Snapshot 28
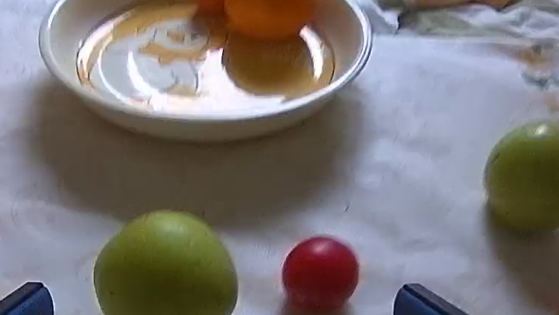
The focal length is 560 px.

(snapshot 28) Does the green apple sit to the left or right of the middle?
Left.
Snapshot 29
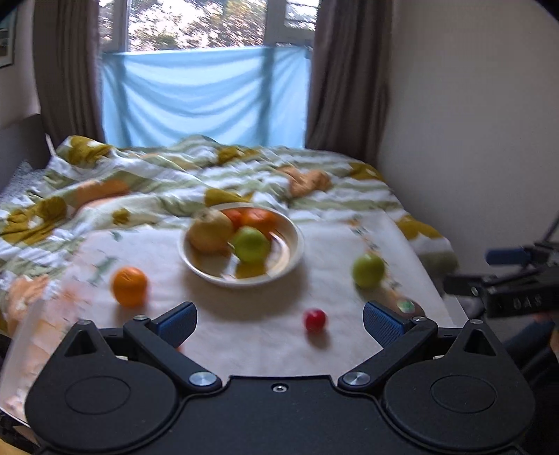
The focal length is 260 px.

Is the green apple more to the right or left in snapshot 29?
Right.
